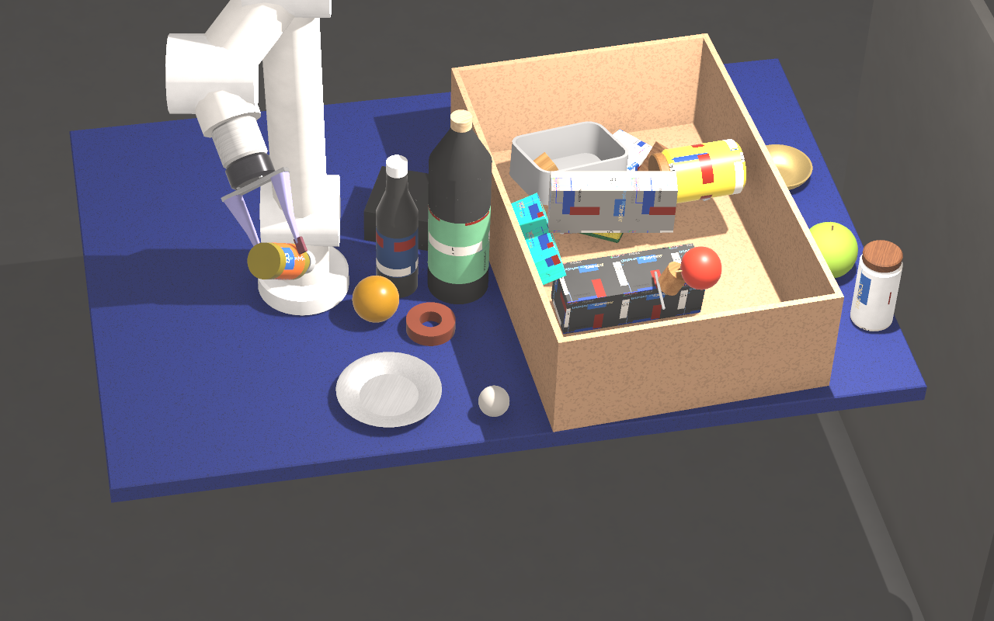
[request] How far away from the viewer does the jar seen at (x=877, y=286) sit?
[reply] Approx. 11.3ft
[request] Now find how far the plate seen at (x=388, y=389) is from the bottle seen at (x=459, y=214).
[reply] Approx. 0.9ft
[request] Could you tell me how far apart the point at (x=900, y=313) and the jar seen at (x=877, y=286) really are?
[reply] Approx. 1.8ft
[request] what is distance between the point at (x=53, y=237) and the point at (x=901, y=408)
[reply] Approx. 5.5ft
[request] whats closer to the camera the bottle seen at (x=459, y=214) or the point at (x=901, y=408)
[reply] The bottle seen at (x=459, y=214)
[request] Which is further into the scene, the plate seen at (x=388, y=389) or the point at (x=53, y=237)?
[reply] The point at (x=53, y=237)
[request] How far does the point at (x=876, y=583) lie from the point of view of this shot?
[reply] Approx. 13.5ft
